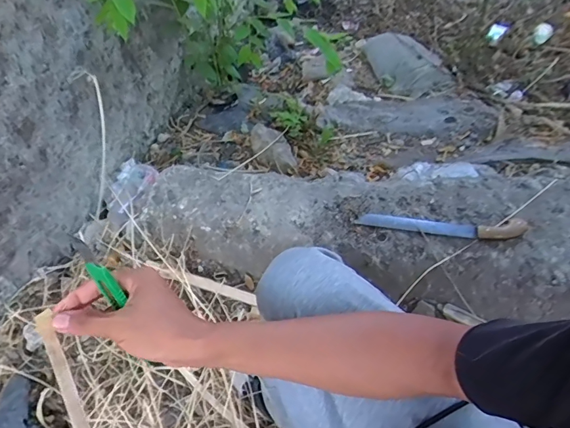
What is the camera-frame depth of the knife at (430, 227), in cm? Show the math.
Opposite edges: (354, 223), (528, 228)
True size across the line of sight ≈ 34.9 cm
Size in the image = √((528 − 354)² + (228 − 223)²) = 174 px
Focal length ≈ 430 px
Distance = focal length × true size ÷ size in the image = 430 × 34.9 ÷ 174 = 86.2 cm
